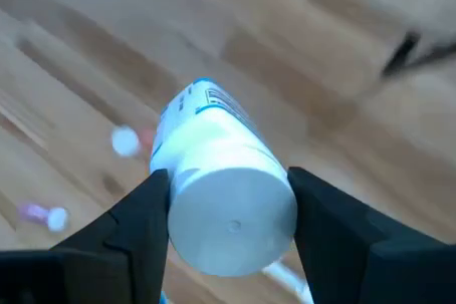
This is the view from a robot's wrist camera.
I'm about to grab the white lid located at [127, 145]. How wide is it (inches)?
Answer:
Approximately 1.1 in.
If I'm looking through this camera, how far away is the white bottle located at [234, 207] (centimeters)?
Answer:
About 8.8 cm from the camera.
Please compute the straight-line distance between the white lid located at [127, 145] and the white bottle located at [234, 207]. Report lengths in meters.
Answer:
Straight line: 0.244 m.
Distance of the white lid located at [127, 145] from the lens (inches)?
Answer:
Roughly 12.5 in.
